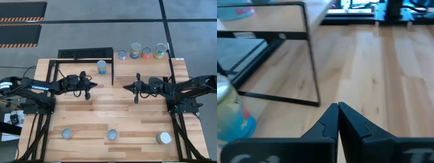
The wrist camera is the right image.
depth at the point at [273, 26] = 20.7 centimeters.
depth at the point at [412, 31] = 47.7 centimeters.
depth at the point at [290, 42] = 49.3 centimeters.
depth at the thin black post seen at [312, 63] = 22.3 centimeters.
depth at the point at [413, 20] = 50.3 centimeters.
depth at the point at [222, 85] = 19.8 centimeters.
